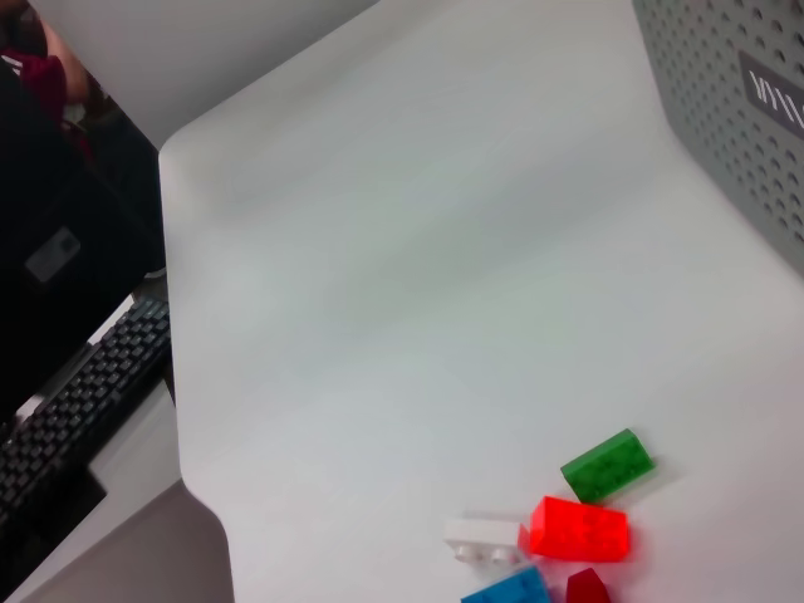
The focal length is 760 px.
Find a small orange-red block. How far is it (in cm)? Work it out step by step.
Location: (568, 530)
Edges: (531, 523), (628, 543)
Size in pixels = √((628 − 531)² + (543 − 523)²) = 99 px
True size ≈ 3.5 cm
Distance = focal length × true size / size in pixels = 760 × 3.5 / 99 = 26.9 cm
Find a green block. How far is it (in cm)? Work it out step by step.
Location: (618, 461)
Edges: (573, 488), (643, 446)
Size in pixels = √((643 − 573)² + (488 − 446)²) = 82 px
True size ≈ 3.1 cm
Distance = focal length × true size / size in pixels = 760 × 3.1 / 82 = 28.7 cm
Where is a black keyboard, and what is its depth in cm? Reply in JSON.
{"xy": [54, 445], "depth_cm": 79.4}
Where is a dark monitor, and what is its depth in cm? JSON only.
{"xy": [77, 251], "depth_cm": 72.3}
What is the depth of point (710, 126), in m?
0.323
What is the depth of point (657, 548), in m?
0.278
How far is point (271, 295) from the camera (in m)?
0.477
